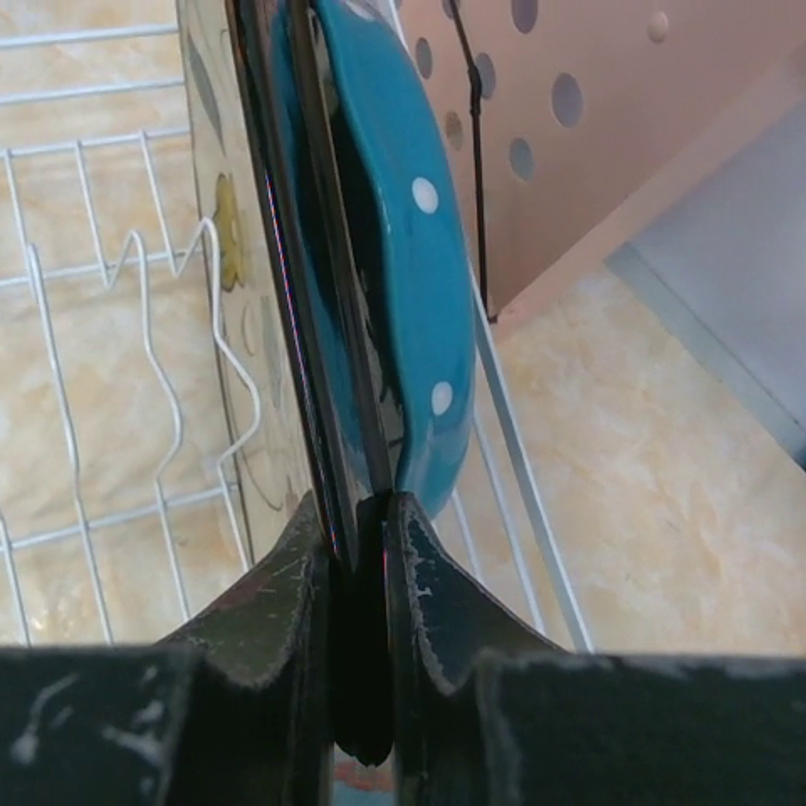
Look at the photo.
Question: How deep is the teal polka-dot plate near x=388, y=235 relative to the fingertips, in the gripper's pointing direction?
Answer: 4.9 cm.

